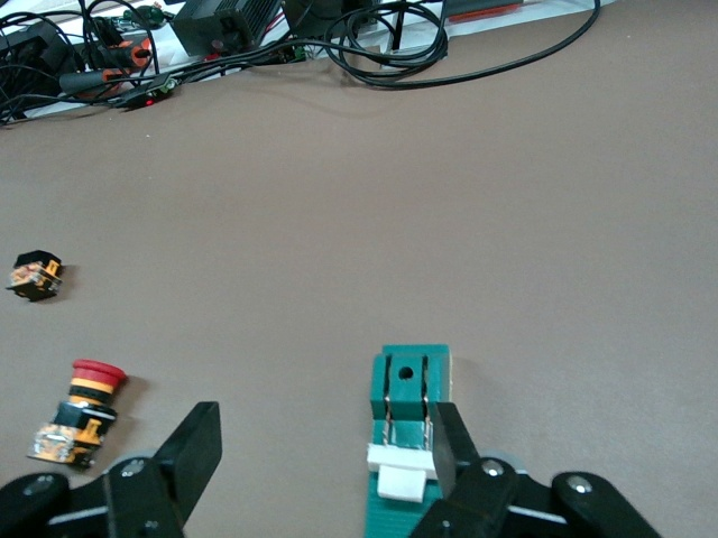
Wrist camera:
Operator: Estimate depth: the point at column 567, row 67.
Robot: 42.4 cm.
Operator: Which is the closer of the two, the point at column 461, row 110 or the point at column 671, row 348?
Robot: The point at column 671, row 348.
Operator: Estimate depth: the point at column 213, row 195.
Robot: 46.0 cm.
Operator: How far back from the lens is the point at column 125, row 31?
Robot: 74.5 cm.
